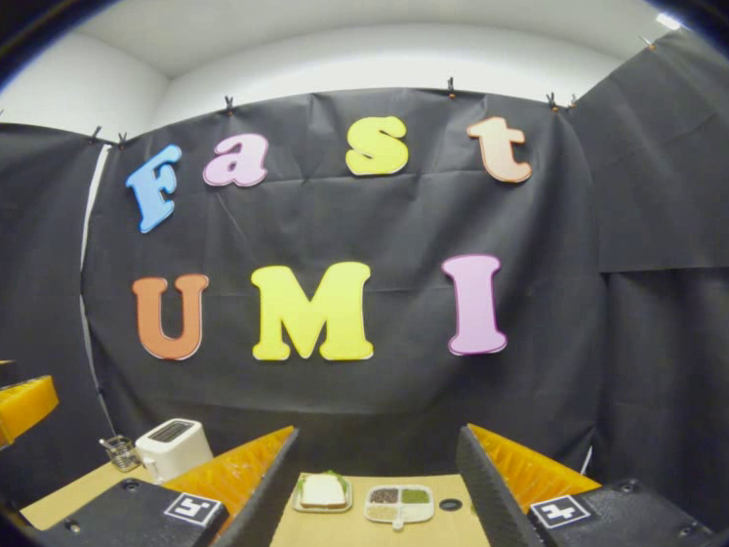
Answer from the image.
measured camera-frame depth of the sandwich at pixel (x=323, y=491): 56 cm
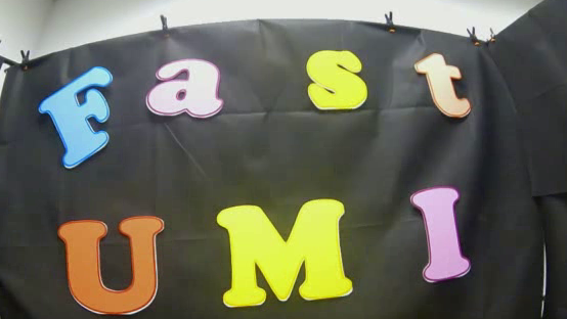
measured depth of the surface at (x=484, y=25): 129 cm
